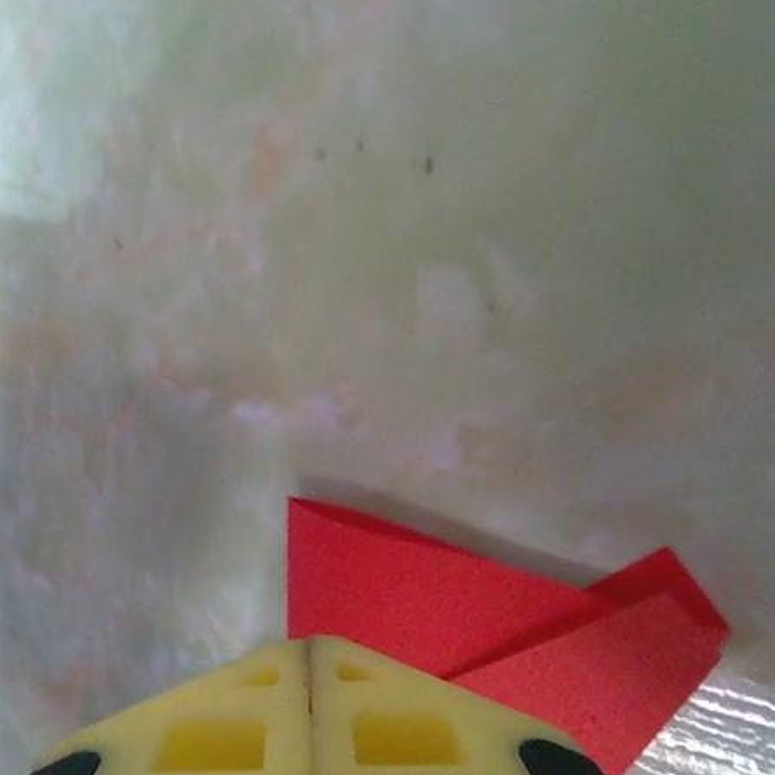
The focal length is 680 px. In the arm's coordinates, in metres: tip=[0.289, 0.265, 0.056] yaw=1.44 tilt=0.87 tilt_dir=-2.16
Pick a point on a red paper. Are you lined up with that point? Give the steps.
Red paper: at (429, 598)
Going straight down, the gripper lands at: (478, 590)
Error right in the image ≈ -0.011 m
Error up in the image ≈ -0.004 m
Image right, in the arm's axes = (cos(yaw), sin(yaw)) = (cos(1.44), sin(1.44)) = (0.130, 0.991)
Image up, in the arm's axes = (-sin(yaw), cos(yaw)) = (-0.991, 0.130)
Move = error right · image right + error up · image up = -0.011 · (0.130, 0.991) + (-0.004) · (-0.991, 0.130) = (0.003, -0.011) m
Goal = tip + move = (0.289, 0.265) + (0.003, -0.011) = (0.292, 0.254) m
Distance to move = √(0.003² + (-0.011)²) = 0.011 m
Lined up (within 0.02 m)? 0.011 < 0.02, so yes
